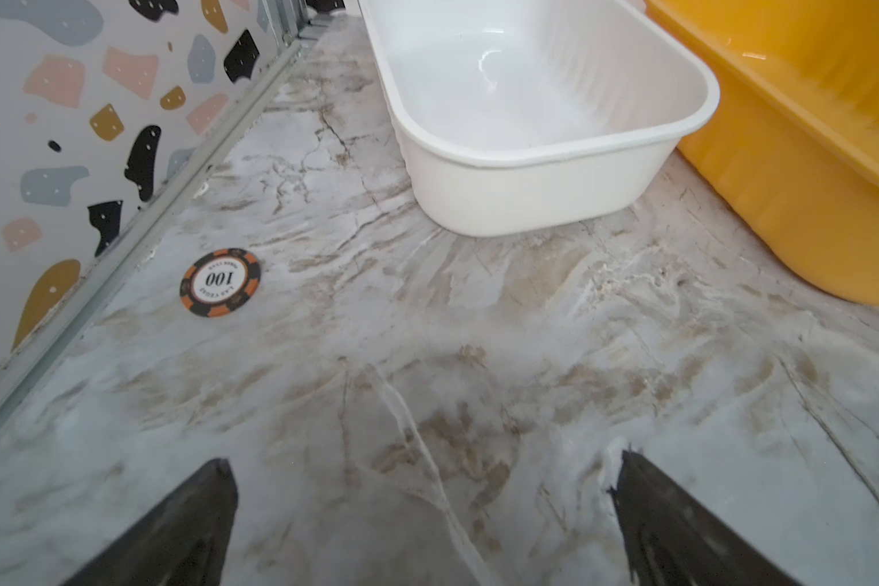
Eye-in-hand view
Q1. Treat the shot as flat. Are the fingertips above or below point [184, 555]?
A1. above

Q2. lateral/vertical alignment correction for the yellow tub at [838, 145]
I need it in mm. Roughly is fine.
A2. right by 170 / up by 54

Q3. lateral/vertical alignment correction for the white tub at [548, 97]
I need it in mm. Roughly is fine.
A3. right by 94 / up by 56

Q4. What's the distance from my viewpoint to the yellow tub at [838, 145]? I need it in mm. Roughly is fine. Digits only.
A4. 159

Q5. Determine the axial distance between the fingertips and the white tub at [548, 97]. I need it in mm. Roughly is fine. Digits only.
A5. 251

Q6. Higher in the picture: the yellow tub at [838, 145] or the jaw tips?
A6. the yellow tub at [838, 145]

